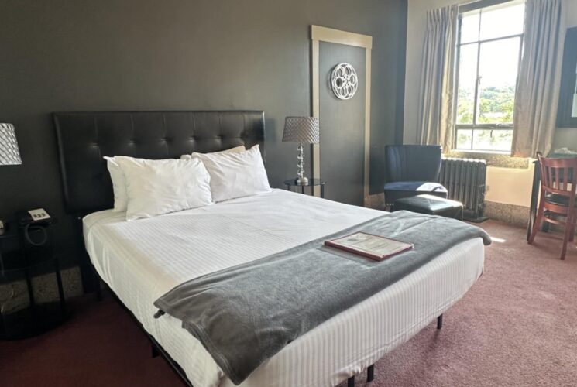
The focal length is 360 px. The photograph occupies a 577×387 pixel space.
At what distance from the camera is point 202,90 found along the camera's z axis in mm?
3127

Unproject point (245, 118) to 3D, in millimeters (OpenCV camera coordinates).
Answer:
(-398, -706, 3359)

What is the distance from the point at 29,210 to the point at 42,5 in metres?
1.34

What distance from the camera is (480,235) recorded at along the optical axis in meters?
2.05

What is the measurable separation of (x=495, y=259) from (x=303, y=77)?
2.56m

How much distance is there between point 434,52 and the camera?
450 cm

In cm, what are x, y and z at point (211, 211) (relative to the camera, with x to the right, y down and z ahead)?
(-55, 13, 253)

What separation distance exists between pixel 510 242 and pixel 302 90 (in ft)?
8.65

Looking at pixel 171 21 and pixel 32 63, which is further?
pixel 171 21

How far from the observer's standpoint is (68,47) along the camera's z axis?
2441 mm

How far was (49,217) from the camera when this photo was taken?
7.40ft

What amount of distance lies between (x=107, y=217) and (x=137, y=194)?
259 mm

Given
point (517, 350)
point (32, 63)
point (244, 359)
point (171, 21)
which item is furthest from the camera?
point (171, 21)

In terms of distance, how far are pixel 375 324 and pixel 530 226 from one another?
120 inches

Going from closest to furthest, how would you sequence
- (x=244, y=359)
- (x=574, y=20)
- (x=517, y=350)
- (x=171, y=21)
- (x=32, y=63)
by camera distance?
(x=244, y=359) < (x=517, y=350) < (x=32, y=63) < (x=171, y=21) < (x=574, y=20)

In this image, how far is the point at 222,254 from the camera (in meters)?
1.73

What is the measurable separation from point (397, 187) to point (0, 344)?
12.0 ft

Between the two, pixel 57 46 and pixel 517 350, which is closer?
pixel 517 350

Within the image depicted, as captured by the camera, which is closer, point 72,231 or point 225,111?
point 72,231

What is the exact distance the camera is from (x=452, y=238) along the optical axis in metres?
1.86

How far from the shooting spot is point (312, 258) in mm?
1595

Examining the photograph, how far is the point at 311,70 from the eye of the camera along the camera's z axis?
3889 millimetres

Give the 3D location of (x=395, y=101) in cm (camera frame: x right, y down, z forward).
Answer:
(147, -127, 493)
